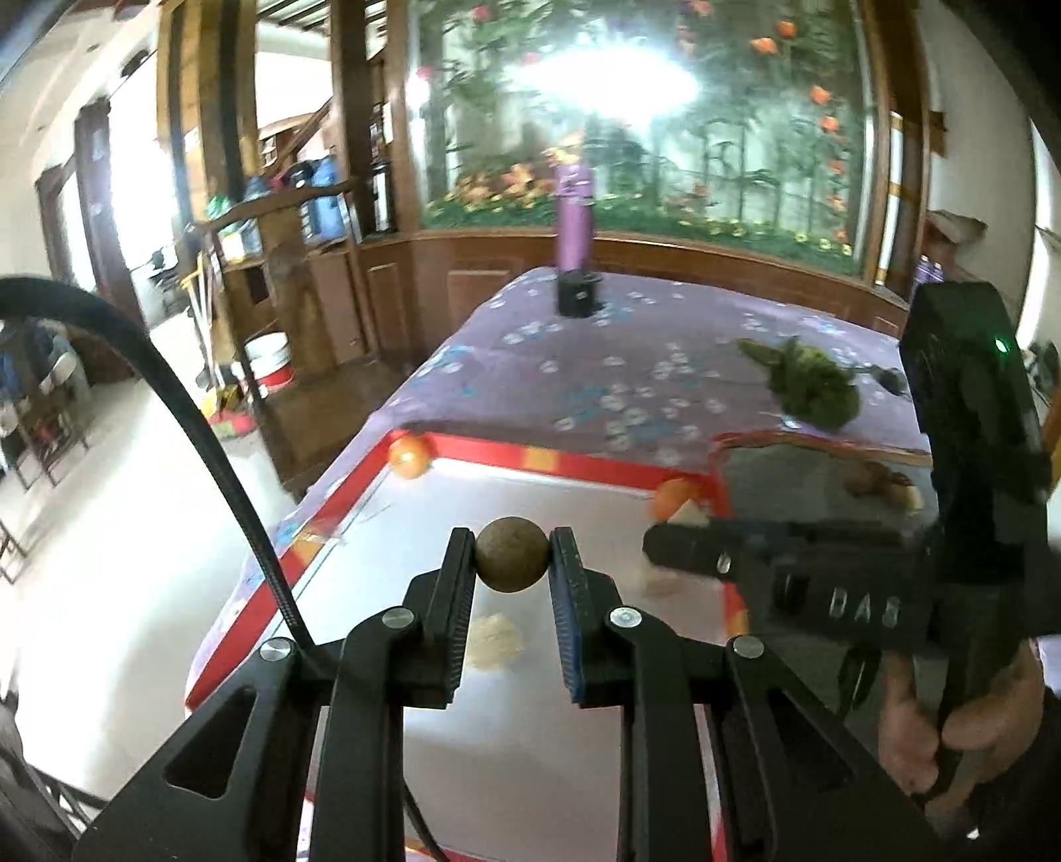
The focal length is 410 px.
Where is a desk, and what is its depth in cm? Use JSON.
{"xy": [597, 345], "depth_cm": 50.1}
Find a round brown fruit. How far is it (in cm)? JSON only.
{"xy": [512, 556], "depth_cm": 10.8}
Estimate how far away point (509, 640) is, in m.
0.18
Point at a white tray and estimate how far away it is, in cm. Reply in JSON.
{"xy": [530, 762], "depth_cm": 14.3}
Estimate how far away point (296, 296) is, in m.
0.90
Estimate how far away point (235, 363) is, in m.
1.63
